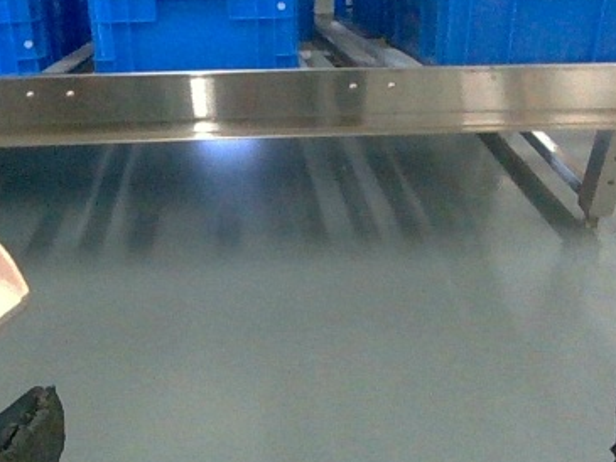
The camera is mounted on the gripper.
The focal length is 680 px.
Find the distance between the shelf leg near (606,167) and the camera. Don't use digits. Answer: One hundred thirty-one centimetres.
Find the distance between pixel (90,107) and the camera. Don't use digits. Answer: Ninety-eight centimetres.
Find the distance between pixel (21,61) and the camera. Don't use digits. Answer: One hundred four centimetres.
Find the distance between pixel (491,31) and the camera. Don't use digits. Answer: One hundred five centimetres.
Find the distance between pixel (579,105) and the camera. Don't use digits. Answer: One hundred six centimetres.
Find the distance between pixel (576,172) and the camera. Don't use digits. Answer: One hundred forty-seven centimetres.
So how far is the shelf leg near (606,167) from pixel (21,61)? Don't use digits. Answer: One hundred five centimetres.
